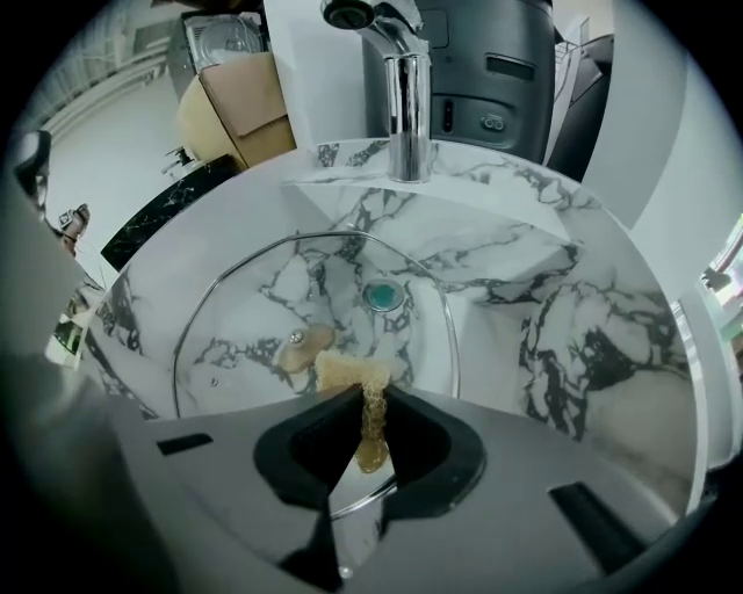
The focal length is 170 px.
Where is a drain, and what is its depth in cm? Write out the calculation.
Pixel: (383, 296)
Endpoints: (362, 295), (404, 295)
Span in the image = 404 - 362 = 42 px
Actual span ~ 5.8 cm
Distance from the camera = focal length * actual span / span in the image = 170 * 5.8 / 42 = 23.5 cm
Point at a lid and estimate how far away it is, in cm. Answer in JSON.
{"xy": [243, 312], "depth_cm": 24.1}
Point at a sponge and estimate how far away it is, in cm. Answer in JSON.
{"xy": [345, 371], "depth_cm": 10.7}
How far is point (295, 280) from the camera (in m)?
0.28
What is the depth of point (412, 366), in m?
0.18
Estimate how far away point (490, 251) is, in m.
0.16
